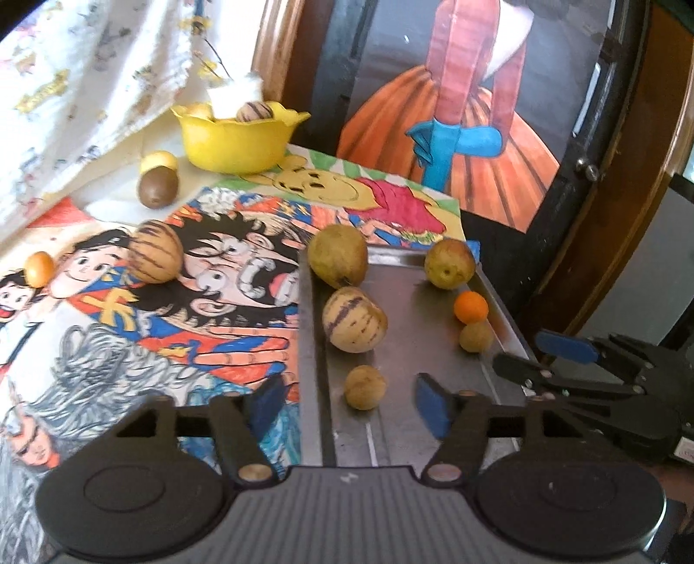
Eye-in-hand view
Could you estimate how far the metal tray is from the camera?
Approx. 11.0 in.

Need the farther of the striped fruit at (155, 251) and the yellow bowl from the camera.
The yellow bowl.

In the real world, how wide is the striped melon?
Approx. 1.9 in.

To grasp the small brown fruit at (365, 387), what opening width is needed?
Approx. 1.1 in.

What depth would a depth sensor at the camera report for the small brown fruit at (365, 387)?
Approx. 7.8 in.

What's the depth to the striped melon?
Approx. 8.6 in.

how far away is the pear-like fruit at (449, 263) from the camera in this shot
Approx. 11.7 in.

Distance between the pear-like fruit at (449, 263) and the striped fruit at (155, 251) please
Approx. 10.3 in.

